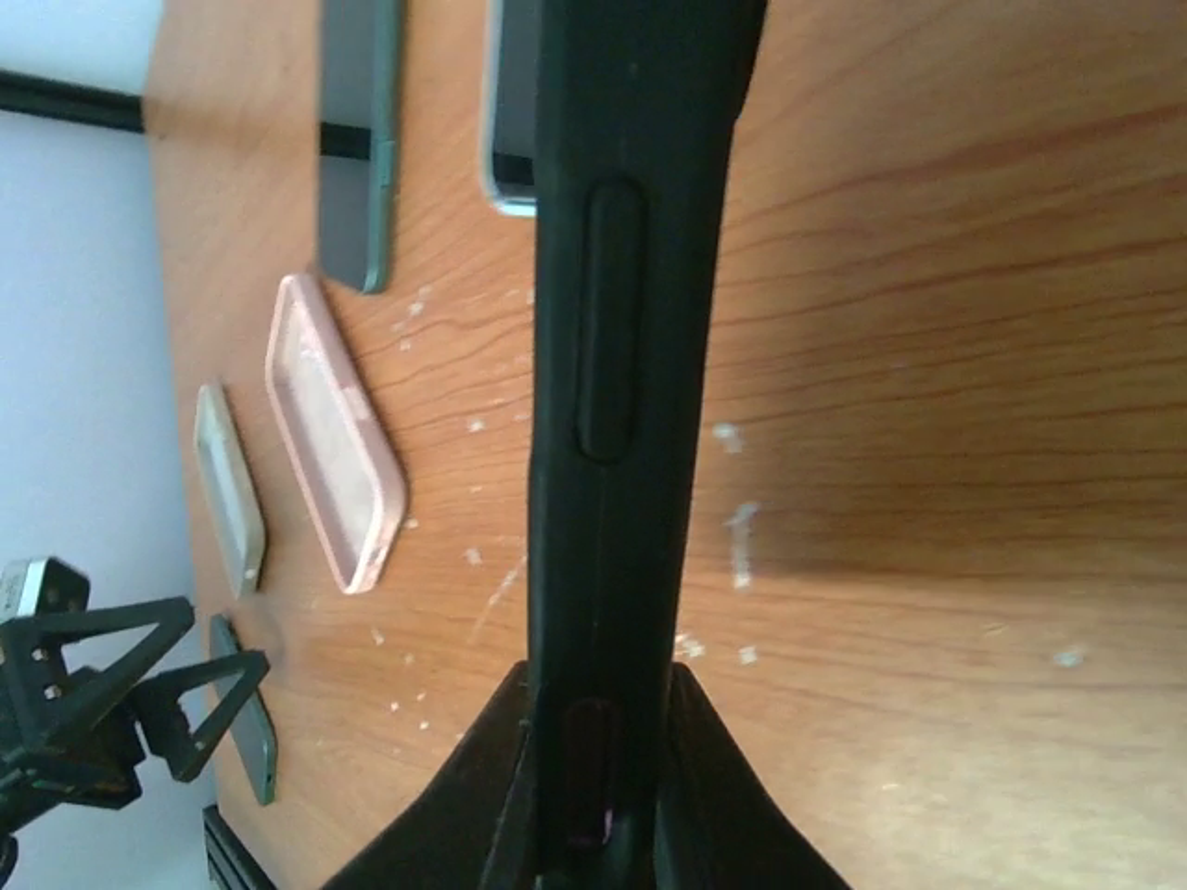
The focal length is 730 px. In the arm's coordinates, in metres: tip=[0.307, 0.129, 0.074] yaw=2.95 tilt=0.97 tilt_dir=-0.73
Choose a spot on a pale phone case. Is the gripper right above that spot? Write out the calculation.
Pale phone case: at (331, 431)
Spot straight below the gripper: (873, 602)
Error right in the image ≈ -0.275 m
Error up in the image ≈ 0.026 m
Image right, in the arm's axes = (cos(yaw), sin(yaw)) = (cos(2.95), sin(2.95)) = (-0.982, 0.190)
Image up, in the arm's axes = (-sin(yaw), cos(yaw)) = (-0.190, -0.982)
Move = error right × image right + error up × image up = -0.275 × (-0.982, 0.190) + 0.026 × (-0.190, -0.982) = (0.265, -0.078) m
Goal = tip + move = (0.307, 0.129) + (0.265, -0.078) = (0.572, 0.051) m
Length of the move = √(0.265² + (-0.078)²) = 0.276 m
Lined up (within 0.02 m)? 0.276 ≥ 0.02, so no
